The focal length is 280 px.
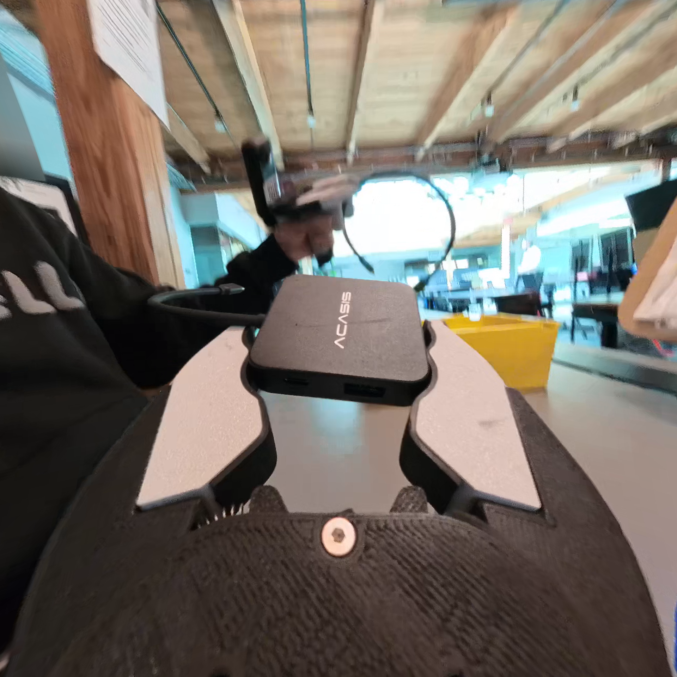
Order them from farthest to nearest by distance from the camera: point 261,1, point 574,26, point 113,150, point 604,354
point 574,26 → point 261,1 → point 113,150 → point 604,354

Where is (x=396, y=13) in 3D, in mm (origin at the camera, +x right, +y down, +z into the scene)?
(546, -3058, 2673)

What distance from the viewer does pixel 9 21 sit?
2194mm

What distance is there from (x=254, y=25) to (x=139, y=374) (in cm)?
377.4

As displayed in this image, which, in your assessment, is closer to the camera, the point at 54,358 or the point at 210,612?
the point at 210,612

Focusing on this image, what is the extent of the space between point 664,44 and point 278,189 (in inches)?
230.95

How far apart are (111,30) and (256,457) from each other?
114.1cm

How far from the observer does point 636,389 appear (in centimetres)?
41.5

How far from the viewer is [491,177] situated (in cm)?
483.2

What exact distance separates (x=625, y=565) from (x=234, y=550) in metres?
0.068

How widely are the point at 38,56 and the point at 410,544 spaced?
4.211 metres

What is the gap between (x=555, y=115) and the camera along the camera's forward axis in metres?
4.596

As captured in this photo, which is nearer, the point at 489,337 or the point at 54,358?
the point at 54,358

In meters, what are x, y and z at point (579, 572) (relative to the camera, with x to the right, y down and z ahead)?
(0.042, 0.040, 0.049)

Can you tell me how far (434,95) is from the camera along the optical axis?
151.21 inches

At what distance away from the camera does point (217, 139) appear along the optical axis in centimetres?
439.2

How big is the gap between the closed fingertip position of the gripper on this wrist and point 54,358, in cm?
28.9

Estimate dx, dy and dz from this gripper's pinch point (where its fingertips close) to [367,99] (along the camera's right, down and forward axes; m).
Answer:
(0.390, -3.205, 3.670)

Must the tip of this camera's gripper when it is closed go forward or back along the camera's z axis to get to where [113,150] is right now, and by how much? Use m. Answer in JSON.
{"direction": "forward", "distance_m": 0.589}

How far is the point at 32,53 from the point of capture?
235.0 centimetres

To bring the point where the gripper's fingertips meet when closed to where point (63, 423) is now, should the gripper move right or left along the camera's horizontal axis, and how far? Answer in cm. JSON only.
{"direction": "left", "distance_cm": 24.1}

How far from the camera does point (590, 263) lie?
250.0 centimetres

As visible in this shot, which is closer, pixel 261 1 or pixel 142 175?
pixel 142 175

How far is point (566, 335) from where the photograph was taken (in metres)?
4.398

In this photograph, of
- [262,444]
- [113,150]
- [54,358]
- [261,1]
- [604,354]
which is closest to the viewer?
[262,444]

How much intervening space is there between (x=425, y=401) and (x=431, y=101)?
5261 millimetres

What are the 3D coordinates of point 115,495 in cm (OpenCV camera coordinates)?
(-4.7, 3.3, 6.0)
